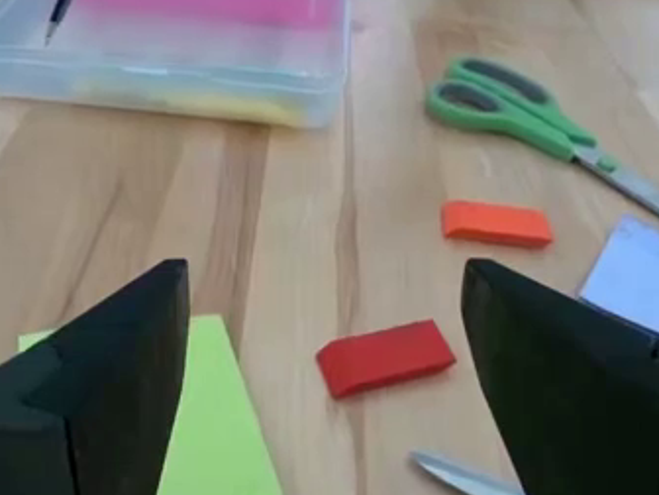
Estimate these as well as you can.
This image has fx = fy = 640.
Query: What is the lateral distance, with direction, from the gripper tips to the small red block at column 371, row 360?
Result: right: 30 mm
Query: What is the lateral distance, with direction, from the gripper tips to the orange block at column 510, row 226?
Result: right: 106 mm
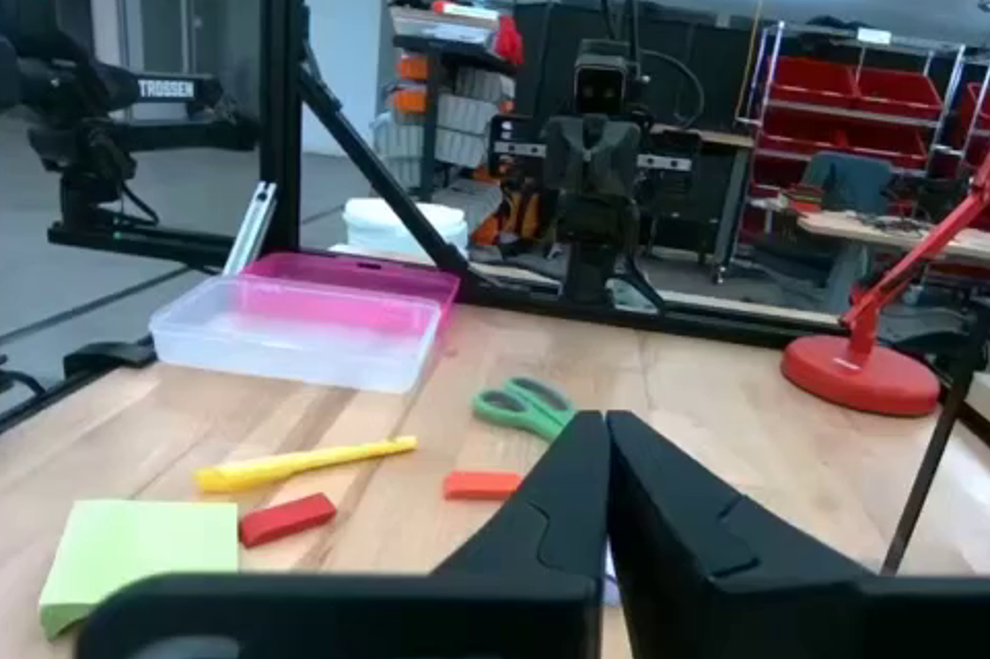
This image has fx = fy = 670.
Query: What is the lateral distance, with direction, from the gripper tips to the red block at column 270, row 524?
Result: left: 151 mm
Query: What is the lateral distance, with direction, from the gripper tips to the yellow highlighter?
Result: left: 182 mm
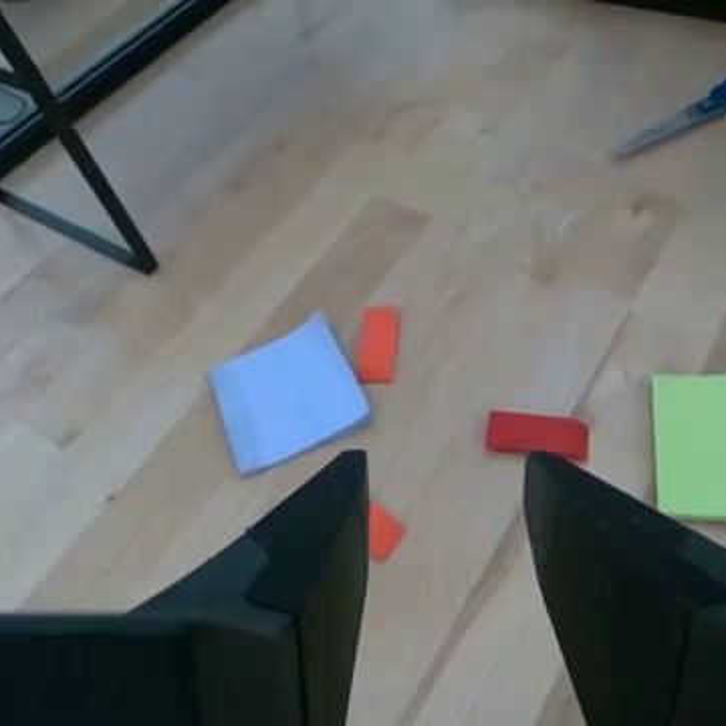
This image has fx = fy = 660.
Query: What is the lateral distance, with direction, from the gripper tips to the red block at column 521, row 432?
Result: right: 55 mm
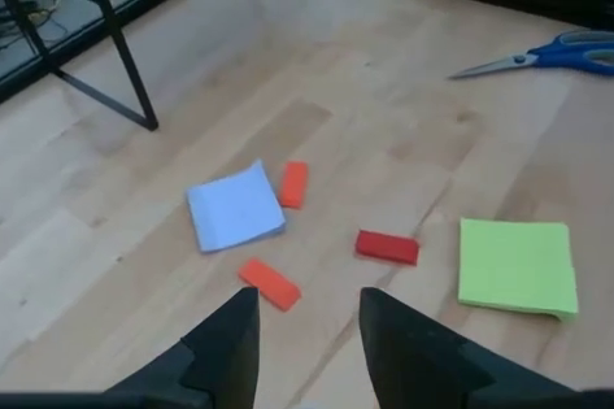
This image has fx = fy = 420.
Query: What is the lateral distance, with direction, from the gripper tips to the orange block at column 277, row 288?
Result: left: 8 mm
